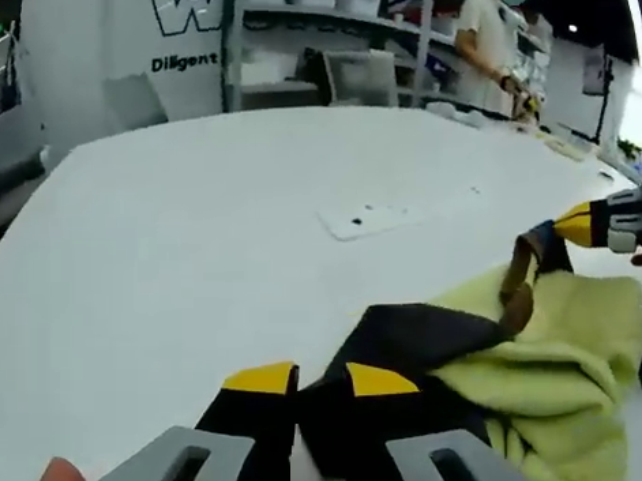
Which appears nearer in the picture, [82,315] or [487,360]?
[487,360]

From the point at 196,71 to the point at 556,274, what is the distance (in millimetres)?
2424

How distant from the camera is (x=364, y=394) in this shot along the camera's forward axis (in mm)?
81

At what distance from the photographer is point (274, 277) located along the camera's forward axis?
22.3 centimetres

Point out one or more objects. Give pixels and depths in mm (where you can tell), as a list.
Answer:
- white table [176,252]: 239 mm
- navy sleeve [408,335]: 148 mm
- brown collar [514,293]
- socket plate [374,214]: 308 mm
- yellow garment [558,361]

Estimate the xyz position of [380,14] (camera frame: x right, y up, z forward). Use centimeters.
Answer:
(59.4, 221.2, 215.8)

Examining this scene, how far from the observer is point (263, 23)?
1.84 metres

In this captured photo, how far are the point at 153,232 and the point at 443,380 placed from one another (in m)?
0.28

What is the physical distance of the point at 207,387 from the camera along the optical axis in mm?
144

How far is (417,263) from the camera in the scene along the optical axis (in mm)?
246

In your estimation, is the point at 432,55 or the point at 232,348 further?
the point at 432,55

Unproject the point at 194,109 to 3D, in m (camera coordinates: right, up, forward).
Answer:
(-1.011, 1.044, 1.991)

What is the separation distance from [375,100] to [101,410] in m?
1.48

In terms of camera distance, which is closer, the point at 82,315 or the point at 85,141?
the point at 82,315

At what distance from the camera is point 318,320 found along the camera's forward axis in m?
0.19

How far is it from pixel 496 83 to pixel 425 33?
122.2 centimetres

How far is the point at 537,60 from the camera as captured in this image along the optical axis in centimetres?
293.3

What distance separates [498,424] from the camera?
115 mm
